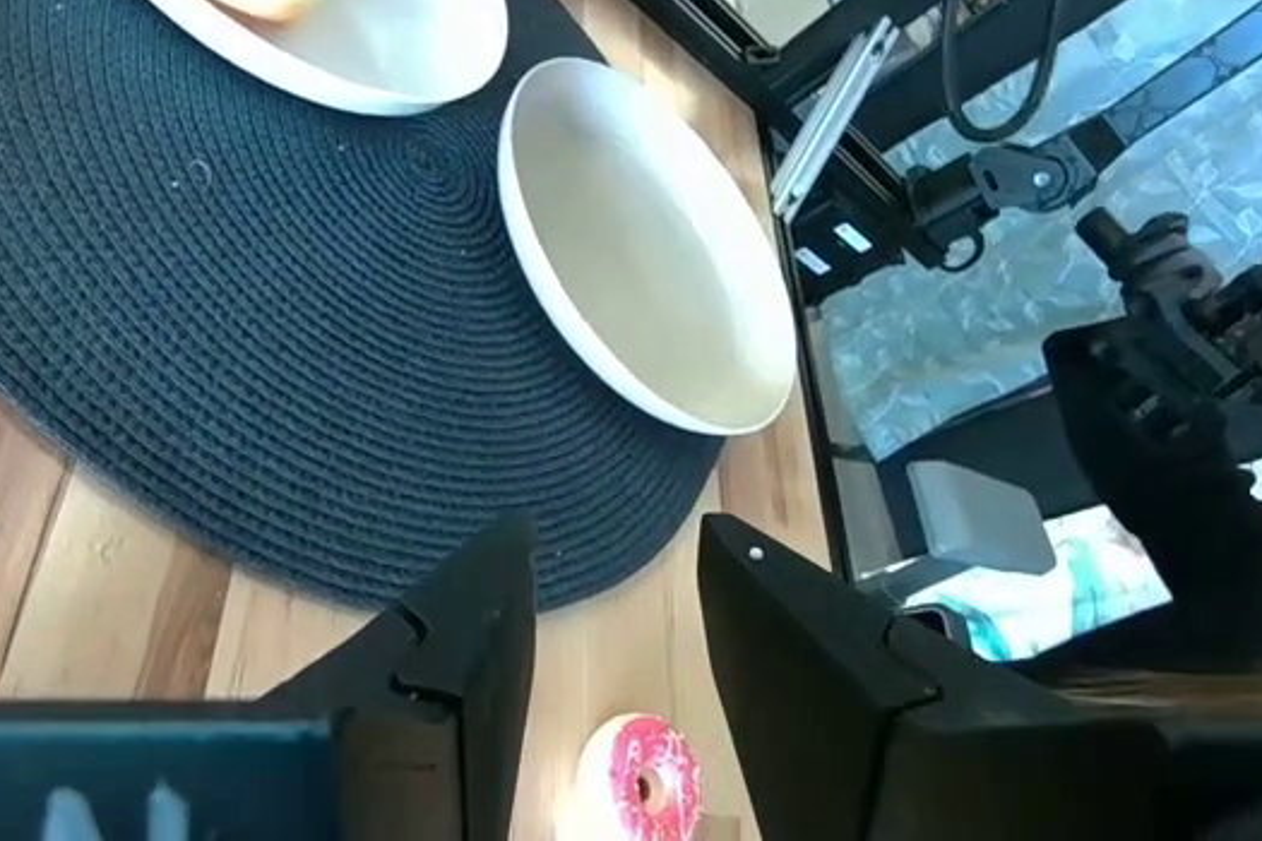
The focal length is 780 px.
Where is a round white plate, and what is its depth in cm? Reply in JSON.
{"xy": [640, 239], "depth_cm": 40.9}
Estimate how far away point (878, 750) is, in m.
0.062
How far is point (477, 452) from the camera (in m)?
0.284
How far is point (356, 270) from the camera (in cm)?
27.8
